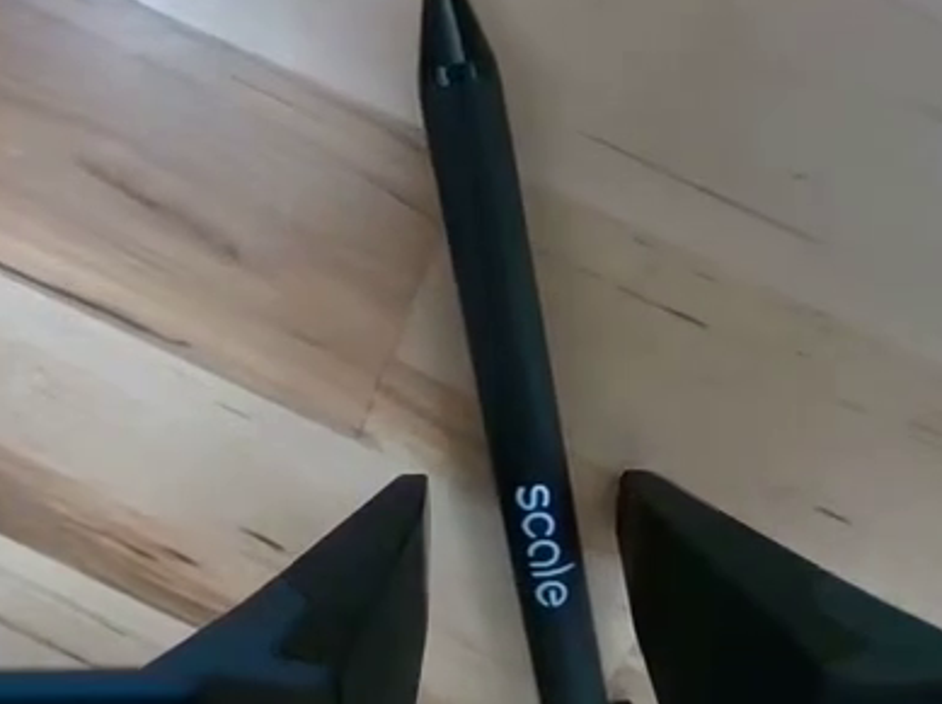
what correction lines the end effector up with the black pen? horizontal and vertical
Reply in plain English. 0.5 centimeters to the left and 1.7 centimeters up in the gripper's own frame.
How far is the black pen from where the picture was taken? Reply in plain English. Roughly 9.9 centimeters.
